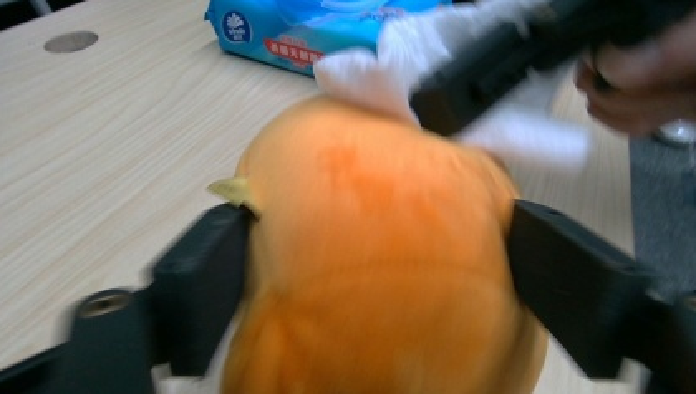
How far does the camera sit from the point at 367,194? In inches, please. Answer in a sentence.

Relative to the camera, the point at 367,194 sits at a depth of 4.1 inches.

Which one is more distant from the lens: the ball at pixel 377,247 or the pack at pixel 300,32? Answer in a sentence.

Comparing the pack at pixel 300,32 and the ball at pixel 377,247, the more distant object is the pack.

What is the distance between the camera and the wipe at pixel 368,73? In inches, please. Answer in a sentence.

The wipe at pixel 368,73 appears at a camera distance of 4.5 inches.

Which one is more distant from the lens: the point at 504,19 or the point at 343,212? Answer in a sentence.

In this photo, of the point at 504,19 and the point at 343,212, the more distant one is the point at 504,19.

